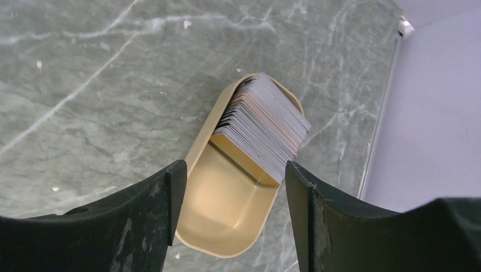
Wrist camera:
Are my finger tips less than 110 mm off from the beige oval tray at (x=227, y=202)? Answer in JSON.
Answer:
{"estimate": false}
